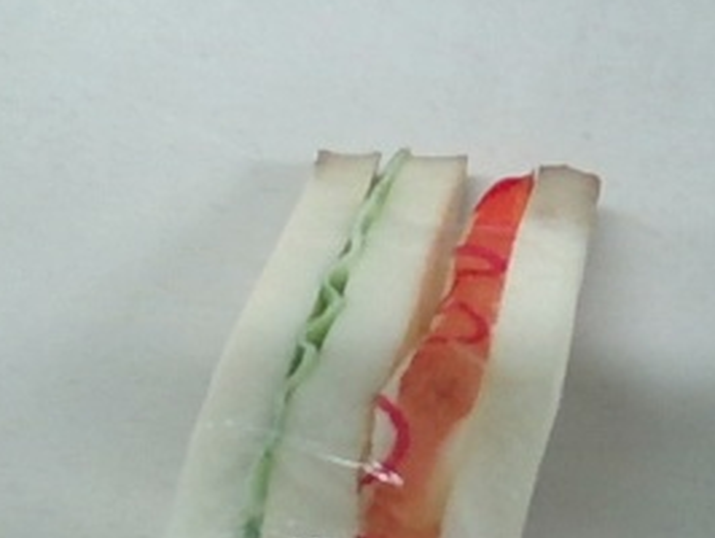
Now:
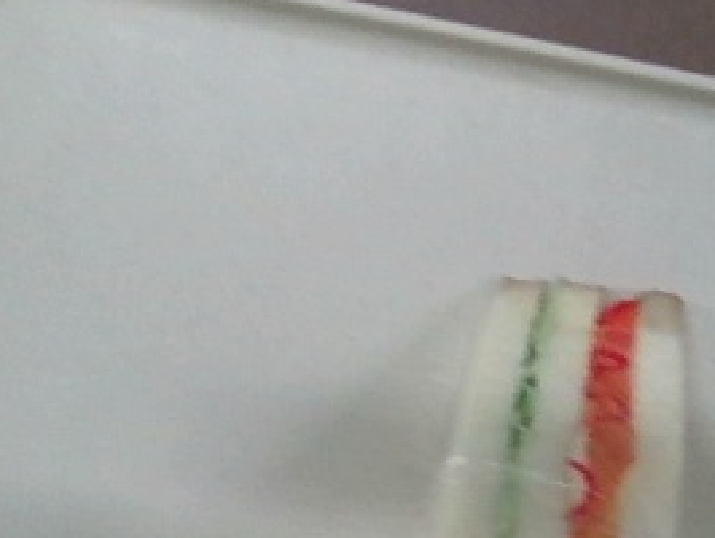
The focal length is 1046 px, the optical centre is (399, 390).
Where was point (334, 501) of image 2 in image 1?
[154, 453]
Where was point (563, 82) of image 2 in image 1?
out of view
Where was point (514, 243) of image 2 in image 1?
[367, 84]
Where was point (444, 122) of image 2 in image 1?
out of view
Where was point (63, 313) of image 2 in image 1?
out of view
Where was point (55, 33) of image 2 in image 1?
out of view
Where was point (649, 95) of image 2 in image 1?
out of view
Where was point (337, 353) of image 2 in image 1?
[141, 252]
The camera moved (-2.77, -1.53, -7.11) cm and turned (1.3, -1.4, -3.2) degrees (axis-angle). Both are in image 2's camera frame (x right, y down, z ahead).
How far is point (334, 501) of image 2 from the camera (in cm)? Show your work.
In image 1: (154, 453)
Lens distortion: small
Without the rotation = (154, 453) rotated by (-1.3, 1.4, 3.2) degrees = (177, 463)
Shift in x = 177 − 334 = -157 px
Pixels from centre = 177 − 399 = -222 px
Depth = (focal length × move right − pixels from centre × move ahead) / shift = (1046 × (-2.77) − (-222) × (-7.11)) / (-157) = (-2897.42 − 1578.42) / (-157) = -4475.84 / (-157) = 28.5 cm
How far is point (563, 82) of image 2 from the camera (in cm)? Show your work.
In image 1: out of view, so can't triangulate
Estimated depth ≈ 26.0 cm
